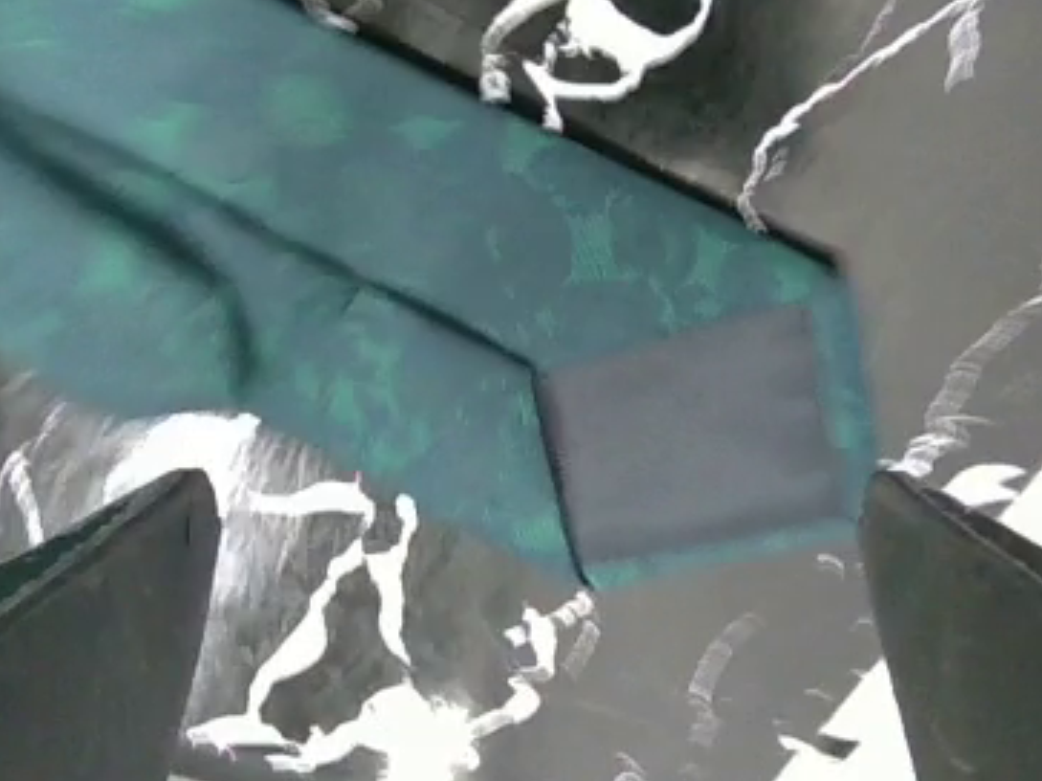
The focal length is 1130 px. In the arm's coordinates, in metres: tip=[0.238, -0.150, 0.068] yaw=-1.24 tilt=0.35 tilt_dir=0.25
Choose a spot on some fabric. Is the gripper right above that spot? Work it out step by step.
Fabric: pixel (176, 196)
Spot straight below the gripper: (528, 309)
Error right in the image: about -0.057 m
Error up in the image: about 0.021 m
Image right, in the arm's axes = (cos(yaw), sin(yaw)) = (cos(-1.24), sin(-1.24)) = (0.325, -0.946)
Image up, in the arm's axes = (-sin(yaw), cos(yaw)) = (0.946, 0.325)
Move = error right * image right + error up * image up = -0.057 * (0.325, -0.946) + 0.021 * (0.946, 0.325) = (0.001, 0.061) m
Target = tip + move = (0.238, -0.150) + (0.001, 0.061) = (0.239, -0.089) m
Length of the move = sqrt(0.001^2 + 0.061^2) = 0.061 m
Lined up (within 0.02 m)? 0.061 >= 0.02, so no
